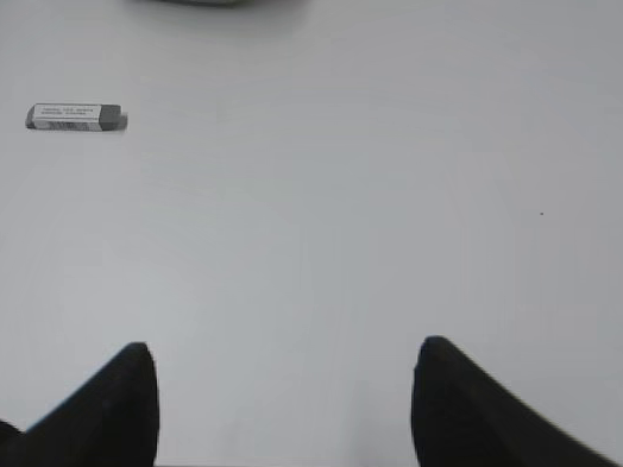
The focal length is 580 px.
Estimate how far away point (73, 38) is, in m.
0.431
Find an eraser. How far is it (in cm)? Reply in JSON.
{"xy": [76, 117], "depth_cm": 38.9}
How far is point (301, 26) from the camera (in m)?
0.437
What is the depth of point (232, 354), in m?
0.327
